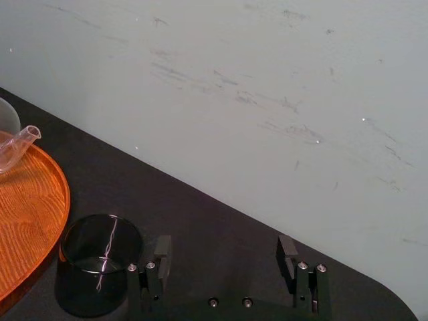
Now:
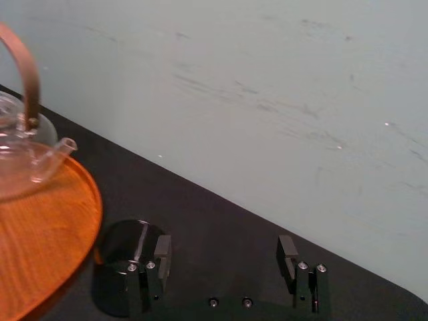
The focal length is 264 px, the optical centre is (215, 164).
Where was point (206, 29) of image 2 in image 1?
[186, 15]
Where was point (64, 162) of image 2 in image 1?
[29, 152]
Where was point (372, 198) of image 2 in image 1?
[347, 193]
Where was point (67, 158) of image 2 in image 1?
[32, 148]
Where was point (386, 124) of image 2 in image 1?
[363, 119]
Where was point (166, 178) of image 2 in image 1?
[142, 171]
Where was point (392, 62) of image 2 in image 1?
[371, 58]
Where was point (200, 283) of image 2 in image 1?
[175, 279]
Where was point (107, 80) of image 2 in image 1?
[79, 66]
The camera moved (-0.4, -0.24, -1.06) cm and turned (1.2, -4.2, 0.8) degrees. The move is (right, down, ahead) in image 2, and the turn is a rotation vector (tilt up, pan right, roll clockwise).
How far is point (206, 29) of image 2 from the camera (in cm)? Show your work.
Match in image 1: (186, 15)
Lens distortion: small
Without the rotation = (186, 15) rotated by (-1.2, 4.2, -0.8) degrees = (204, 23)
Disparity in y = 23 - 29 = -6 px, too small to triangulate
Depth ≈ 38.7 cm
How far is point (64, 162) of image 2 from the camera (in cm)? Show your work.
Match in image 1: (29, 152)
Lens distortion: small
Without the rotation = (29, 152) rotated by (-1.2, 4.2, -0.8) degrees = (57, 160)
Disparity in x = 57 - 64 = -7 px, too small to triangulate
Depth ≈ 38.4 cm
